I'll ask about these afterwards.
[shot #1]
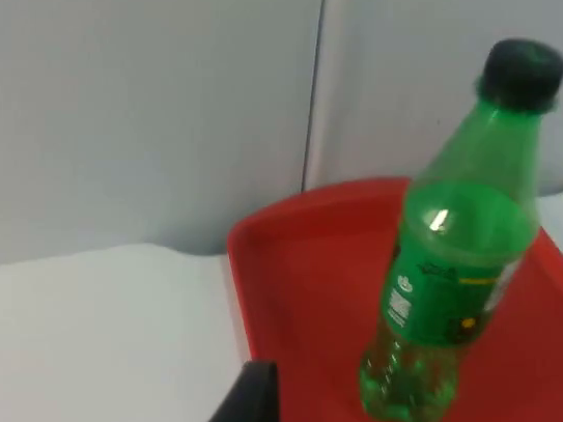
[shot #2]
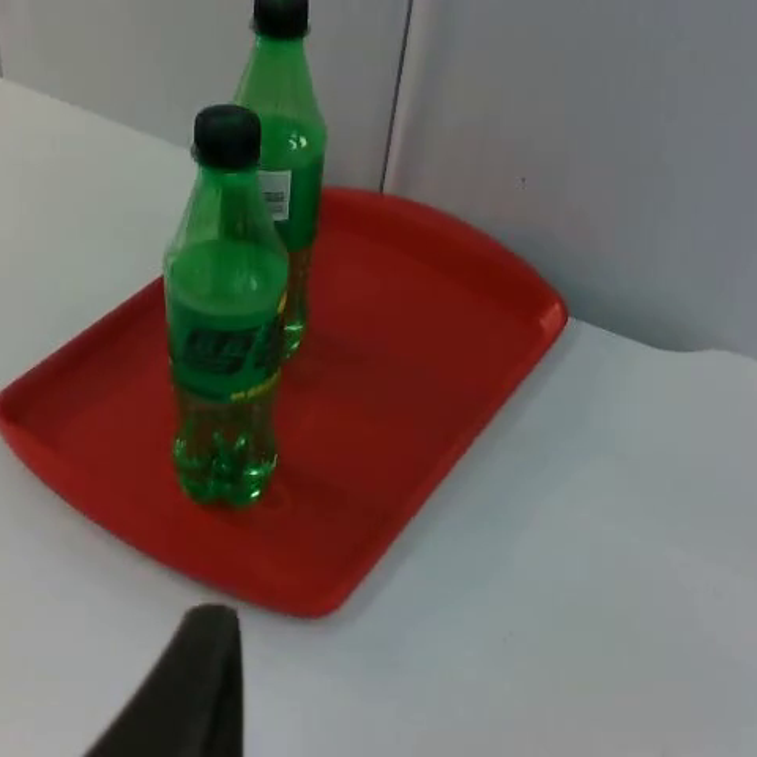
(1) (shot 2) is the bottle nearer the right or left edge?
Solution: left
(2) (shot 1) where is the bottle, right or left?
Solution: right
